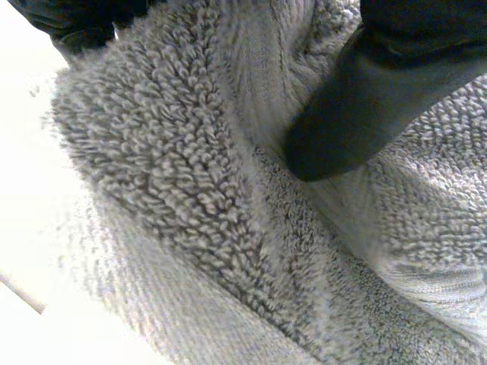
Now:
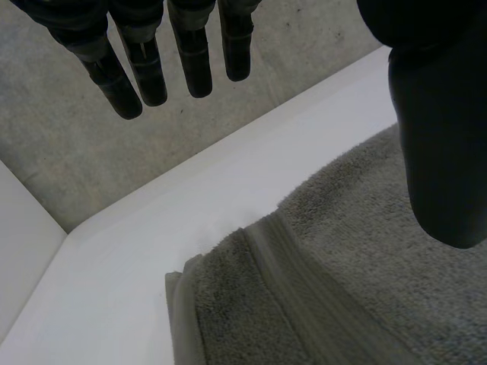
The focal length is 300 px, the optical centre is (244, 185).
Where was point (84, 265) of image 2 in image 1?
out of view
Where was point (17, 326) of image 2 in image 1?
out of view
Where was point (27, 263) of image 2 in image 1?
out of view
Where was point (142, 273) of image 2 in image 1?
out of view
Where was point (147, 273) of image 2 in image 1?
out of view
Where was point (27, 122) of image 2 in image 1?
out of view
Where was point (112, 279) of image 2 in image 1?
out of view
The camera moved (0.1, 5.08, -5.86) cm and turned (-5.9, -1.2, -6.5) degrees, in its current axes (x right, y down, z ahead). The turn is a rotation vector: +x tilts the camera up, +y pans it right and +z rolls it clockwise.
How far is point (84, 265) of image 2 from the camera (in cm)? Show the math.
In image 1: out of view, so can't triangulate
Depth: about 43.4 cm
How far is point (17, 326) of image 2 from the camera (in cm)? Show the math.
In image 1: out of view, so can't triangulate
Depth: about 38.4 cm
